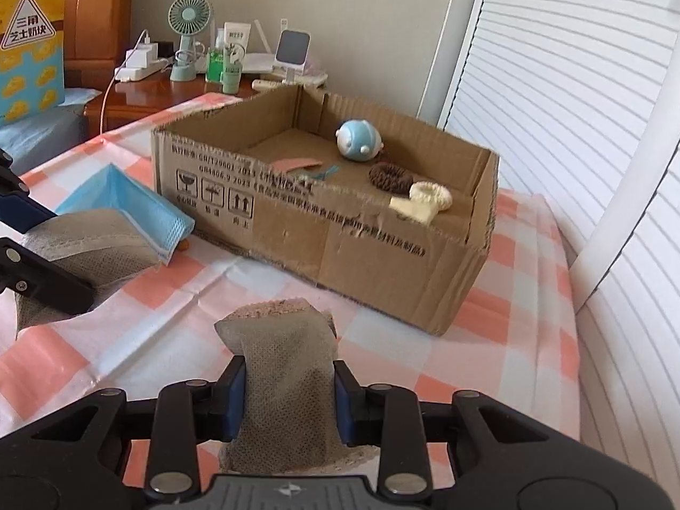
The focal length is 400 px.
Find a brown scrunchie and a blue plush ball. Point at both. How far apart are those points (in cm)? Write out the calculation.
Brown scrunchie: at (390, 178), depth: about 38.3 cm
Blue plush ball: at (357, 140), depth: about 40.7 cm
Offset in the image plane: about 5.6 cm
Depth offset = 40.7 - 38.3 = 2.4 cm
Straight-line distance = sqrt(offset in the image plane^2 + depth offset^2) = sqrt(5.6^2 + 2.4^2) = 6.1 cm
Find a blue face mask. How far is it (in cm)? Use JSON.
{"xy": [162, 224], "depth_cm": 28.4}
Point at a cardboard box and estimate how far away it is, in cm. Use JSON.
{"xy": [334, 231], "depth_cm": 25.2}
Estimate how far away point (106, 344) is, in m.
0.224
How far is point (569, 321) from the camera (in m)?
0.296
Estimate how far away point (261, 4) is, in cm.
86.5
